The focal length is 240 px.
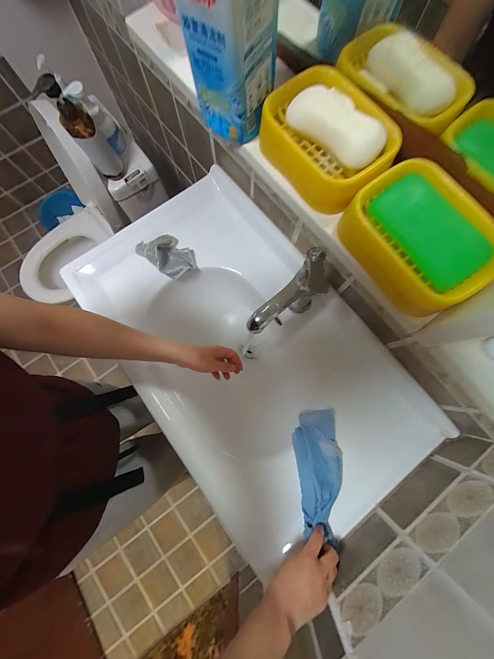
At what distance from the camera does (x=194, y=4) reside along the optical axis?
0.552ft

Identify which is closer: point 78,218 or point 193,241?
point 193,241

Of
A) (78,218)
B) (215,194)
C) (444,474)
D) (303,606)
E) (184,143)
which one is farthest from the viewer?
(78,218)

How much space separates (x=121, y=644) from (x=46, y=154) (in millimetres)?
2494

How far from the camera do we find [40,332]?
33.3cm

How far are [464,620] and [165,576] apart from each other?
1.393 meters

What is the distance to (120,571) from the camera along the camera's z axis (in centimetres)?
113.8

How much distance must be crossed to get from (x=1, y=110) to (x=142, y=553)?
223.1cm

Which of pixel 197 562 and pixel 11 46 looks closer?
pixel 11 46

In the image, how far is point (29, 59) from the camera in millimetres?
778

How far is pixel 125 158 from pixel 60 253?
611 millimetres

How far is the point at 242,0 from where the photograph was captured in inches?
6.10

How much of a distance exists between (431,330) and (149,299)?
0.586 meters

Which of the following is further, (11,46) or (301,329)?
(11,46)

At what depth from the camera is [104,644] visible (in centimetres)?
106.6

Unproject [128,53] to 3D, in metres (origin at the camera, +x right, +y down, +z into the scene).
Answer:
(-0.308, -0.719, 0.619)

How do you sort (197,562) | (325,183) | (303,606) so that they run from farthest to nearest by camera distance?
(197,562), (303,606), (325,183)

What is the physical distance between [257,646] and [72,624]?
1.476m

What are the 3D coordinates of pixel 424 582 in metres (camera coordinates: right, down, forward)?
(0.228, 0.324, 0.305)

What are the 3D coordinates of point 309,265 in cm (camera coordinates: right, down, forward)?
(9.8, -10.2, 37.6)

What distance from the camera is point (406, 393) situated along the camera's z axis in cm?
48.1

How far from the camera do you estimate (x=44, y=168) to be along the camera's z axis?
4.507 feet

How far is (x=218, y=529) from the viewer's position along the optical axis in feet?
3.800
